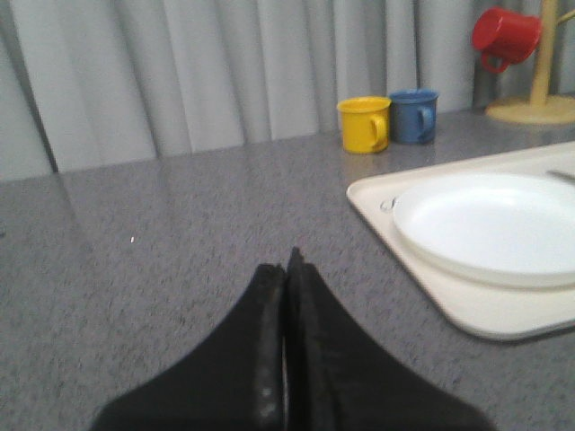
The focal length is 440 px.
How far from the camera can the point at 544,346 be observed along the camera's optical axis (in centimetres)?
28.4

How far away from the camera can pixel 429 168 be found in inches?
21.10

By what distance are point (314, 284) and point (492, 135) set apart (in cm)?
64.7

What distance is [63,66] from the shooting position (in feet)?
2.11

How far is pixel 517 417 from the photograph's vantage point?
0.24 meters

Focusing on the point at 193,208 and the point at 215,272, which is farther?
the point at 193,208

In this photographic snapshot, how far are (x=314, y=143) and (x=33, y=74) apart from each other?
429 millimetres

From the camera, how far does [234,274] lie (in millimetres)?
394

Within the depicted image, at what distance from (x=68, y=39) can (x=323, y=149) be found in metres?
0.40

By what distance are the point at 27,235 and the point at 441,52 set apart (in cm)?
67.9

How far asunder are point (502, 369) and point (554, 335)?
5.0cm

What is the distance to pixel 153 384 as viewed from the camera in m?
0.06

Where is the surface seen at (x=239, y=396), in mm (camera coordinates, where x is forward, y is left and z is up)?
(59, 6, -27)

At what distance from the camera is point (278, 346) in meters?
0.08

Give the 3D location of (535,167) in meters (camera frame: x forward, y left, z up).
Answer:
(0.538, -0.299, 0.034)

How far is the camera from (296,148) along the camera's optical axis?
0.71m

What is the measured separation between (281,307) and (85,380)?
0.866 ft

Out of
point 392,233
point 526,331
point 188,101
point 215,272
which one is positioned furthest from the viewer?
point 188,101

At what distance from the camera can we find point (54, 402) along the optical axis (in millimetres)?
284

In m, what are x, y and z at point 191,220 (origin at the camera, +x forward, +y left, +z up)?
(0.504, 0.110, -0.028)

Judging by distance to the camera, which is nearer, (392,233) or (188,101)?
(392,233)

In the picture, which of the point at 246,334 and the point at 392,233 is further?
the point at 392,233

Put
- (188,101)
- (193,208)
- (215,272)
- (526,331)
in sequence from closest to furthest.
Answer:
(526,331) → (215,272) → (193,208) → (188,101)
